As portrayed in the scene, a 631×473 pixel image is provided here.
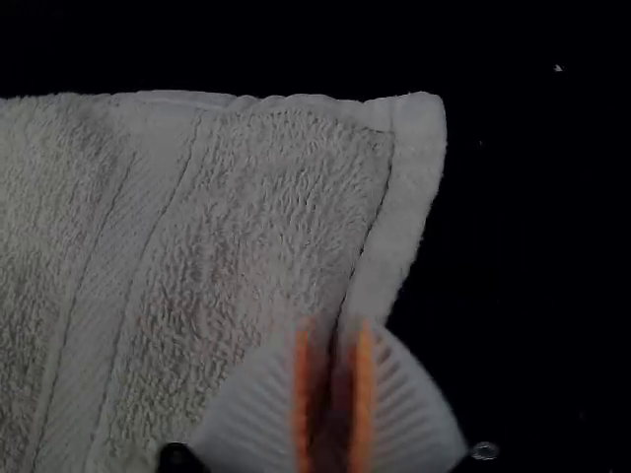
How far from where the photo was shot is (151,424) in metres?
0.12

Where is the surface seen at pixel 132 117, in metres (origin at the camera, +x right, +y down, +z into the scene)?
(-0.055, -0.037, 0.146)

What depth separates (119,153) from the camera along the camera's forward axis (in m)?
0.14

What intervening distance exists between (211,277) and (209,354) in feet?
0.06

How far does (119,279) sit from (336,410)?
0.06m

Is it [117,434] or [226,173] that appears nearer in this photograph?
[117,434]

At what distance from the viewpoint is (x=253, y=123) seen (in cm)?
13.8

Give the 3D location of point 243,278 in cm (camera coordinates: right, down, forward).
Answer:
(-1.8, 0.7, 12.6)

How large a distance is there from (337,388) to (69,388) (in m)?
0.07

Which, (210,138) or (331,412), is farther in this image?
(210,138)

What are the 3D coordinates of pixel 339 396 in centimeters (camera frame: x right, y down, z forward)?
(0.4, 3.3, 11.5)

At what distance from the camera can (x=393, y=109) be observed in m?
0.14

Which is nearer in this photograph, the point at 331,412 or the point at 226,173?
the point at 331,412

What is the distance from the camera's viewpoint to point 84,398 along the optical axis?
119mm

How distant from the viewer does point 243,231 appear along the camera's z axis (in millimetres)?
128

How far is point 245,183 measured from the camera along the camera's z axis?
13.2cm

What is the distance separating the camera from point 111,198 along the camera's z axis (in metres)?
0.14

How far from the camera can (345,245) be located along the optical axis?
0.12 meters

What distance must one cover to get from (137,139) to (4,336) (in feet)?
0.23

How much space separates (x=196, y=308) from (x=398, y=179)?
57 millimetres
